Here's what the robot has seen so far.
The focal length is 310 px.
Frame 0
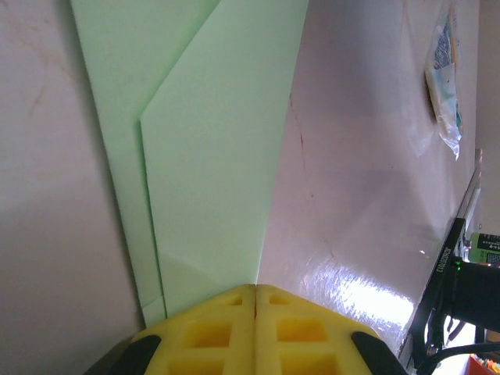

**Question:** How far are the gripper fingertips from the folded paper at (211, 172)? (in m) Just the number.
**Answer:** 0.042

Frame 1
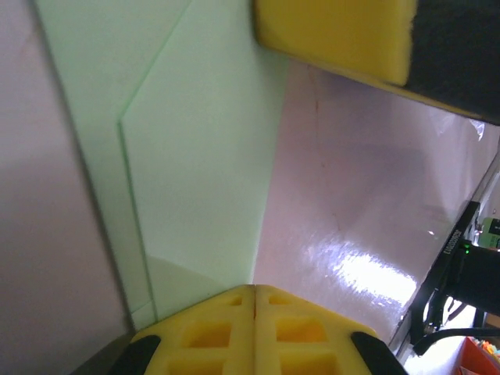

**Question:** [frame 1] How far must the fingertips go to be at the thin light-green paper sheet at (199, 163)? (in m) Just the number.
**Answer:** 0.046

